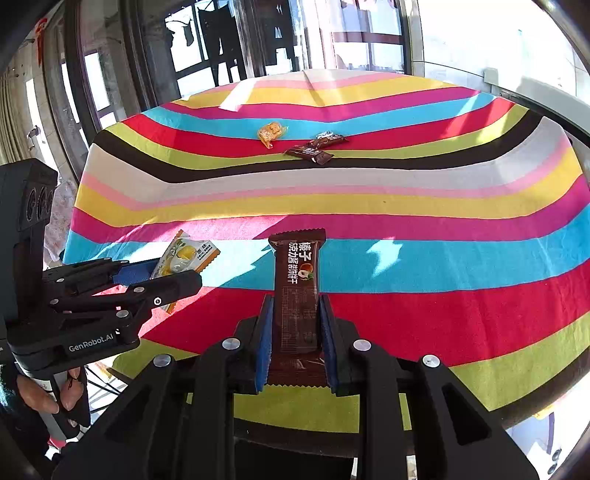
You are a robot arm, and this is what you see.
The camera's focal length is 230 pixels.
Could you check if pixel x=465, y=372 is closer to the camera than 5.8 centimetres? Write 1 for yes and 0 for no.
0
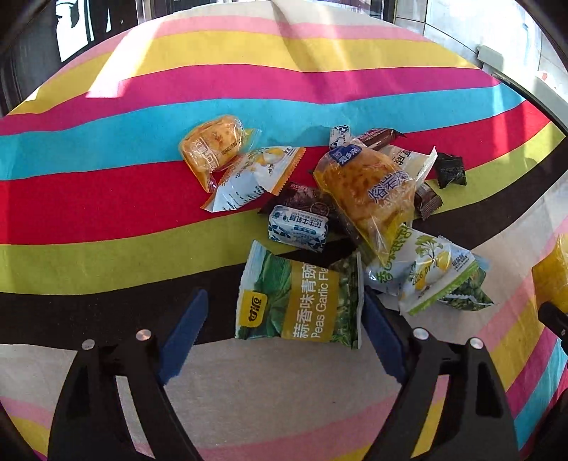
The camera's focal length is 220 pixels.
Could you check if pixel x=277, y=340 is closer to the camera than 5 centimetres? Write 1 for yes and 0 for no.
0
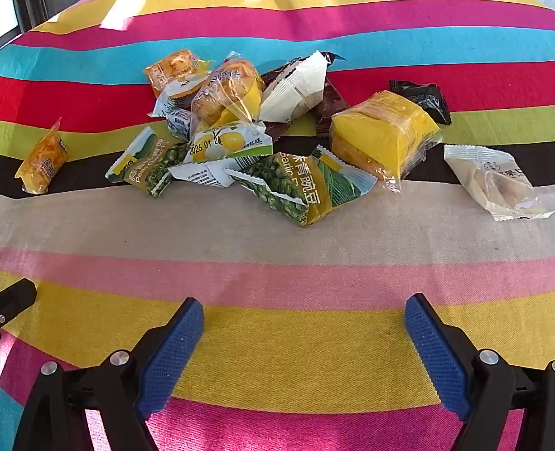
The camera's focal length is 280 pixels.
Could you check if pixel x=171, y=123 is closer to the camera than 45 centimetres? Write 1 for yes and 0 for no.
1
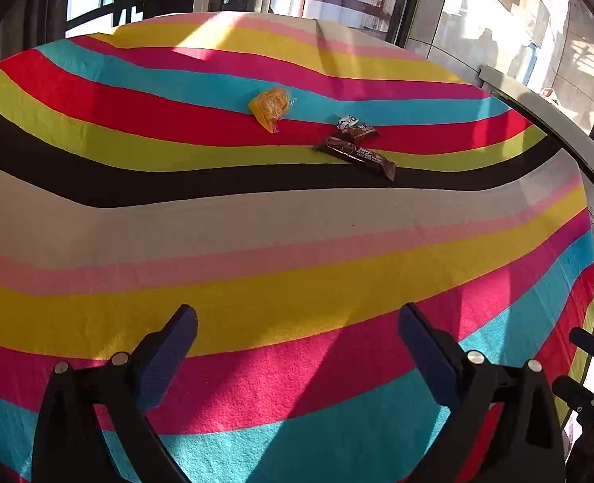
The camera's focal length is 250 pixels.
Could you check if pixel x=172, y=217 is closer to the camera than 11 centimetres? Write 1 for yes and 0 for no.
0
